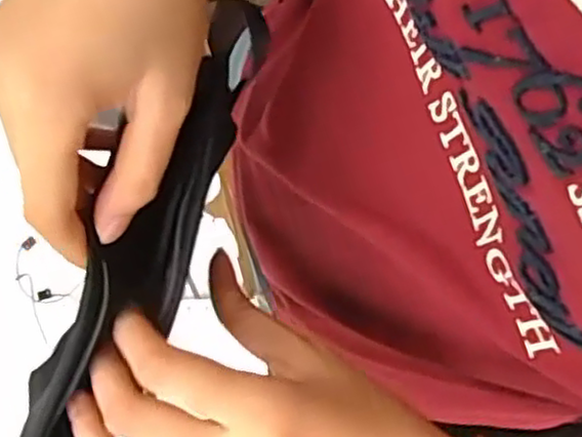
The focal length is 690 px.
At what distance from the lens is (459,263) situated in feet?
0.91

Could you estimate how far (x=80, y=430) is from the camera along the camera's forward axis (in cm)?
25.6

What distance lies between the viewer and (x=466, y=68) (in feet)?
0.74

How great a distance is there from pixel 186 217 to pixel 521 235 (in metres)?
0.12

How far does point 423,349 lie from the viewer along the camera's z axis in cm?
32.6

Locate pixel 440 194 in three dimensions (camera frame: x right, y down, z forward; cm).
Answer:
(5.6, -1.0, 28.0)

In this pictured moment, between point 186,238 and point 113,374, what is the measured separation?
58mm

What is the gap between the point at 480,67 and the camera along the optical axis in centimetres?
21.7

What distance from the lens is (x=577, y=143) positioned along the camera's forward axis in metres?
0.20

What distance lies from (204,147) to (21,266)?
0.986 ft

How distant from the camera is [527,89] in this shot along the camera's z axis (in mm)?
204

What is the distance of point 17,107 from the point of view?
0.654 ft

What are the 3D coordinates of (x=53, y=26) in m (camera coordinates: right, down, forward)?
(-0.073, -0.059, 0.202)

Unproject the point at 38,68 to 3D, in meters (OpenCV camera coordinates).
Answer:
(-0.076, -0.045, 0.198)

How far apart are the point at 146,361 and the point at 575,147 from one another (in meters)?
0.15

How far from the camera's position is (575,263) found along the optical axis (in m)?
0.21
